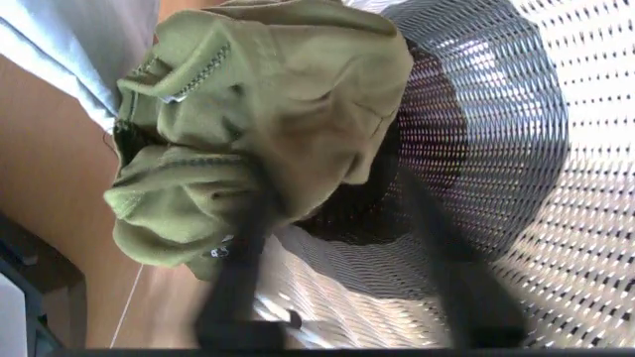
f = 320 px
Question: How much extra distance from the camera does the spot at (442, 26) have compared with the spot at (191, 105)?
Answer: 12.6 inches

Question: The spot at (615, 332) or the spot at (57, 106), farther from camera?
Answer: The spot at (57, 106)

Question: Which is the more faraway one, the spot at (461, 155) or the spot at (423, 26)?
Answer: The spot at (461, 155)

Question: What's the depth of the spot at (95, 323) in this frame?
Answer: 20.2 inches

